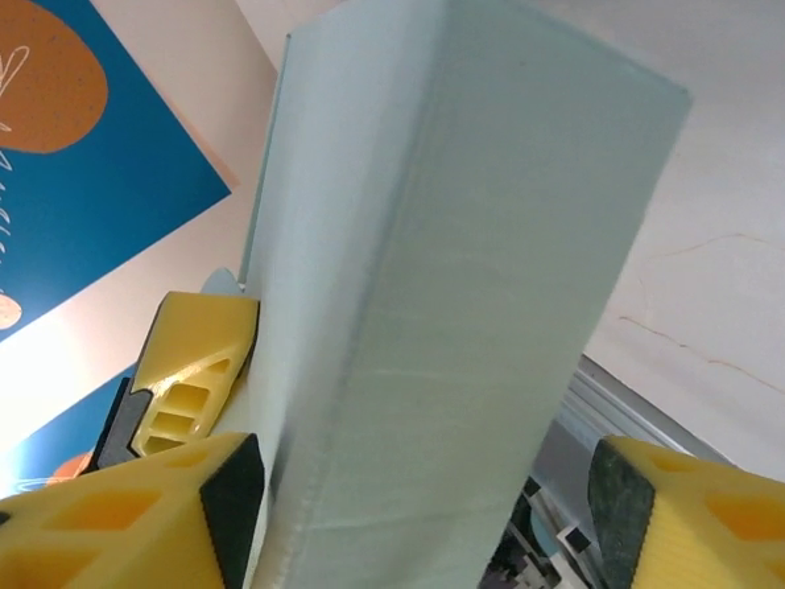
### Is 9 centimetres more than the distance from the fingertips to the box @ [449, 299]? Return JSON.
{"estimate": true}

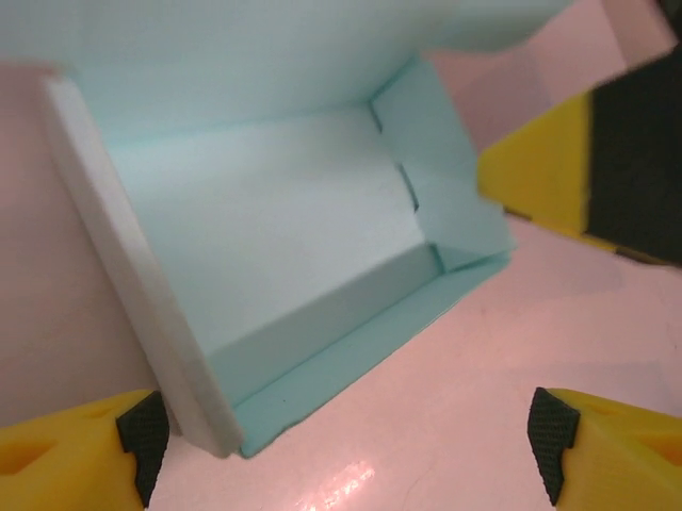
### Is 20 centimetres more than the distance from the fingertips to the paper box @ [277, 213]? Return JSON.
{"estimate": true}

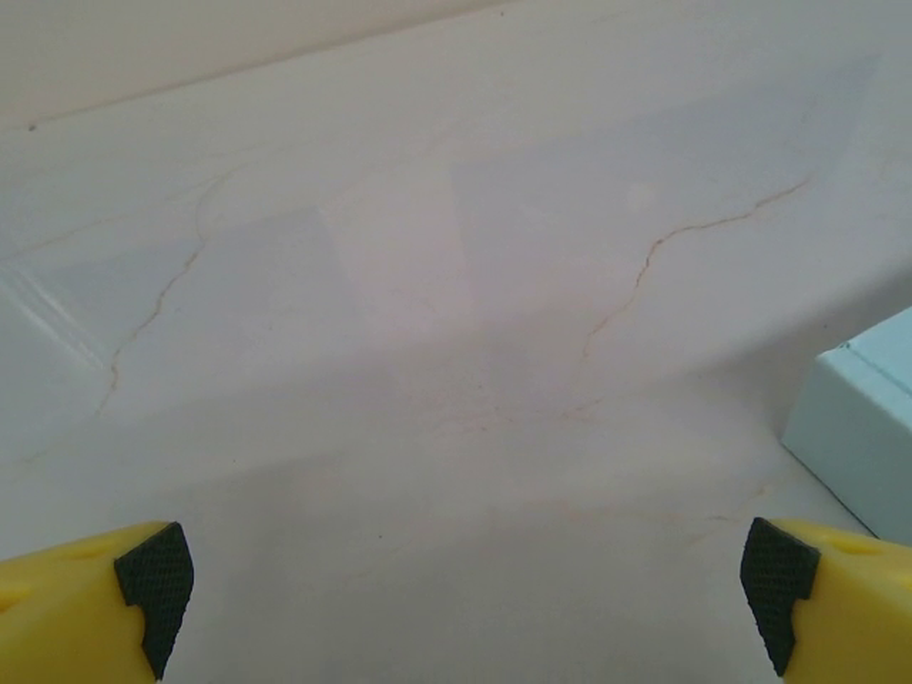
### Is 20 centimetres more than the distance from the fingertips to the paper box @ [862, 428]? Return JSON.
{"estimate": true}

